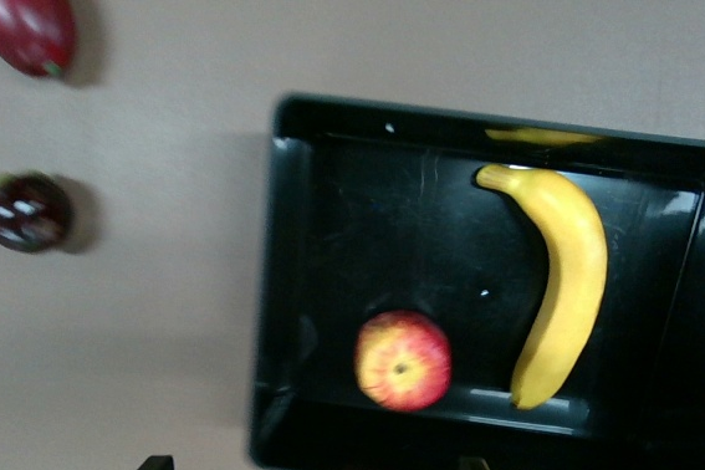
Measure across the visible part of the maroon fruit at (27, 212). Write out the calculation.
True size ≈ 5.8 cm
Endpoints: (27, 174), (27, 253)
Size in pixels = 253 - 174 = 79 px
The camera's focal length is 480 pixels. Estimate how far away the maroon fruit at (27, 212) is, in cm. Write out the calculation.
Distance = focal length · true size / size in pixels = 480 · 5.8 / 79 = 35.2 cm
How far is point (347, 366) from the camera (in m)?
0.409
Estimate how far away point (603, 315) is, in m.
0.381
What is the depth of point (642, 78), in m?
0.343
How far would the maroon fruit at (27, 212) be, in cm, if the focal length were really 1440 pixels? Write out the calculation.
Distance = focal length · true size / size in pixels = 1440 · 5.8 / 79 = 105.7 cm
